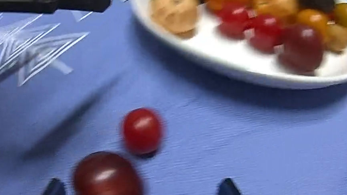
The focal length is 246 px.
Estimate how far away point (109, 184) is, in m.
0.110
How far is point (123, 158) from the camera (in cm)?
12.4
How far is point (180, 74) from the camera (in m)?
0.193
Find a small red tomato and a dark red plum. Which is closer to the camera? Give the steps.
Small red tomato: pixel (143, 131), depth ≈ 14.1 cm
Dark red plum: pixel (108, 191), depth ≈ 10.9 cm
Compare the depths: 10.9 < 14.1
Closer to the camera: dark red plum
